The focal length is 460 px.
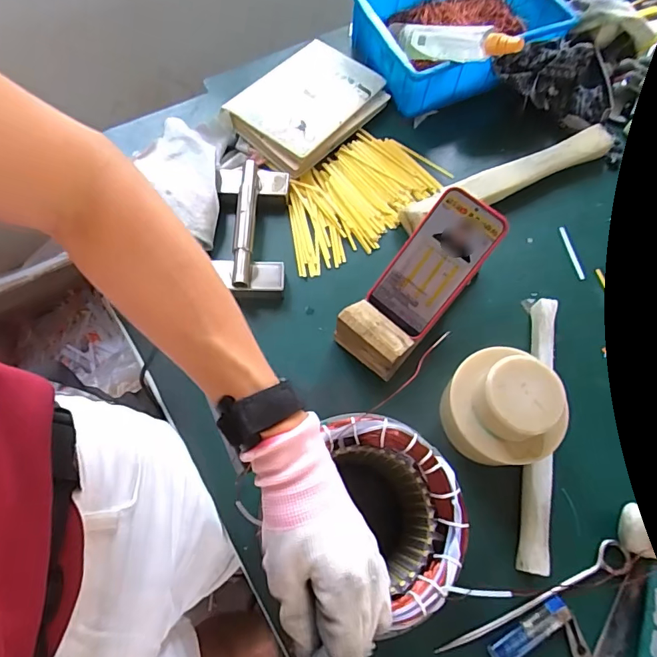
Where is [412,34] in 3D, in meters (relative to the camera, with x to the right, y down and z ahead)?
(0.116, -0.405, 0.639)

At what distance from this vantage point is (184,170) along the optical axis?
0.573 metres

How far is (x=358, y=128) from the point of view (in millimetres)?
668

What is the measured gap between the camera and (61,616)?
0.911ft

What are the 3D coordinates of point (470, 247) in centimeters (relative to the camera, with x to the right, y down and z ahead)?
(15.5, -8.9, 50.6)

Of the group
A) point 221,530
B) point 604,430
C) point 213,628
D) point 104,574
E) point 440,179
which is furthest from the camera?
point 213,628

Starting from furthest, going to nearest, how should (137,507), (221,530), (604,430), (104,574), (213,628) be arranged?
(213,628)
(604,430)
(221,530)
(137,507)
(104,574)

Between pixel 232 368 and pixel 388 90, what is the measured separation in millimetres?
577

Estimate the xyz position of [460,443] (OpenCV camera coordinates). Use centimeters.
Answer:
(13.9, 12.1, 48.7)

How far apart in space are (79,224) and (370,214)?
16.55 inches

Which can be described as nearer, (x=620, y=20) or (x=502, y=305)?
(x=502, y=305)

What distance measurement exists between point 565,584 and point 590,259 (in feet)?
1.289

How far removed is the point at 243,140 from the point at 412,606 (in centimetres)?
58.6

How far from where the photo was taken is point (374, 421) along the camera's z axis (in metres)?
0.350

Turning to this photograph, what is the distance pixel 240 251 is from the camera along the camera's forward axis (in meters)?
0.542

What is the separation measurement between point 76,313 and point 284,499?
1053 millimetres

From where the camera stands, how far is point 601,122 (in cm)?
66.2

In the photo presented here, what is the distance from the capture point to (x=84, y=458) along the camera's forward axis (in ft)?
1.068

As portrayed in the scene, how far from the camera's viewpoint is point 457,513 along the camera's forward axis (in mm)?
329

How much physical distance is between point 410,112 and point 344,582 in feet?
2.109

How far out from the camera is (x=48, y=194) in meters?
0.239

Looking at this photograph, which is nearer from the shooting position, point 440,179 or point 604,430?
point 604,430

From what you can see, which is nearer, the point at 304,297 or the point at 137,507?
the point at 137,507
